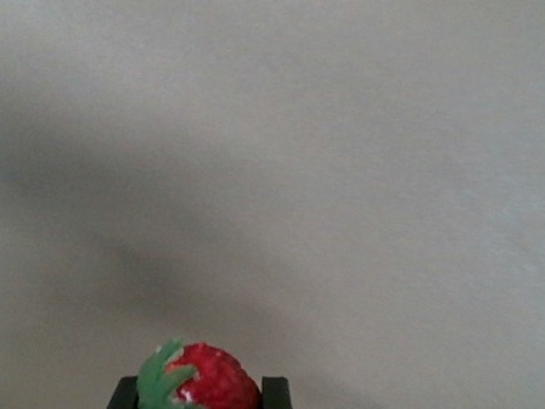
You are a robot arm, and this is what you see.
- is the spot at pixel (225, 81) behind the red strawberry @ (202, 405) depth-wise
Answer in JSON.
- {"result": true}
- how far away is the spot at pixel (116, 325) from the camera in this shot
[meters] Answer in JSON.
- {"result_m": 0.245}
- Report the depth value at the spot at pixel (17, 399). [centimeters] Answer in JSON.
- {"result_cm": 25.0}
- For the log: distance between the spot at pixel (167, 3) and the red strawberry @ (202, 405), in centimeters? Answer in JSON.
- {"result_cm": 17.9}
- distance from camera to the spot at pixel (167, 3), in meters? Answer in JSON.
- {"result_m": 0.244}
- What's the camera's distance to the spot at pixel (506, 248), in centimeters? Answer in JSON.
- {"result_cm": 22.4}
